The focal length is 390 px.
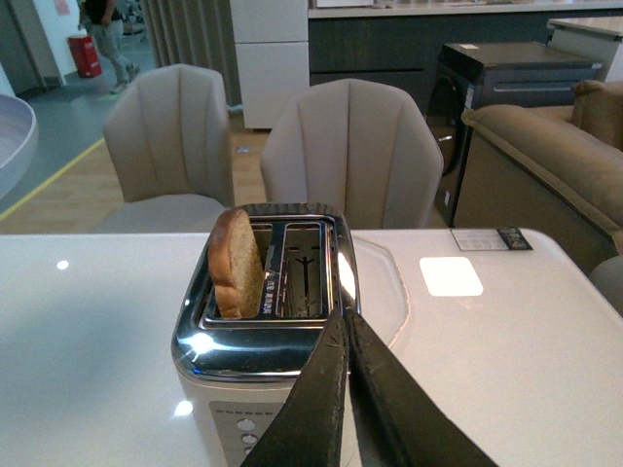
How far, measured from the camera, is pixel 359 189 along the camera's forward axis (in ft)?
3.80

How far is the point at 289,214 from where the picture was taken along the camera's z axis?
0.44 meters

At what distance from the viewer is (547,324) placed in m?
0.56

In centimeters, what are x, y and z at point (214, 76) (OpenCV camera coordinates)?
(-33.6, -55.9, 133.3)

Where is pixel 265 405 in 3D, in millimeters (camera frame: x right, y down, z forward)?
(-34, 122, 282)

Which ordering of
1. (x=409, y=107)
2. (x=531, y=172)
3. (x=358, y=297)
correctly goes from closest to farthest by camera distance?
(x=358, y=297), (x=409, y=107), (x=531, y=172)

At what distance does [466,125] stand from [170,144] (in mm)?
1339

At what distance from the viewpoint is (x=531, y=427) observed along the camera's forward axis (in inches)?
17.24

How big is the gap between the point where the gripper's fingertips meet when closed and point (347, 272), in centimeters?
26.1

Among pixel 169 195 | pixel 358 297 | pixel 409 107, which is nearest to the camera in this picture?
pixel 358 297

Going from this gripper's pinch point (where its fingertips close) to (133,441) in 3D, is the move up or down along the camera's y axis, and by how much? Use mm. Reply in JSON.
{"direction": "down", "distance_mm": 205}

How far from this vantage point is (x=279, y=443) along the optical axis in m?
0.06

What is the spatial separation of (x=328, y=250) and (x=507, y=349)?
0.32 metres

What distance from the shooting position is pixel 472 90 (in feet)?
5.87

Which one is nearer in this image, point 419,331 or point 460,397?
point 460,397

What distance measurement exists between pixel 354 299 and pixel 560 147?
3.992ft

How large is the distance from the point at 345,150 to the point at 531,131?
73.8 cm

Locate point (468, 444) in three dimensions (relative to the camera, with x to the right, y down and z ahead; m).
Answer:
(0.025, 0.032, 0.060)

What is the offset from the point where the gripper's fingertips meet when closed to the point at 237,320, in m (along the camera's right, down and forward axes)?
(-0.068, 0.043, 0.209)

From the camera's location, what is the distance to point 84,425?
1.458 ft

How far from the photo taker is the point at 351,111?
42.55 inches

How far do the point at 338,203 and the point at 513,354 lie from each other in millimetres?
737

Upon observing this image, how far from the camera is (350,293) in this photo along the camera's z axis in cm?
33.5

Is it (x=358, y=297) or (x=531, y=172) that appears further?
(x=531, y=172)

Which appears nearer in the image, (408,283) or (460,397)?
(460,397)

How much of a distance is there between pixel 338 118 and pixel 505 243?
0.58 meters

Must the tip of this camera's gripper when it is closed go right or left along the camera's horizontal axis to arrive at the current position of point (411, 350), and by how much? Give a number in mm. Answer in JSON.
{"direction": "right", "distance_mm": 127}
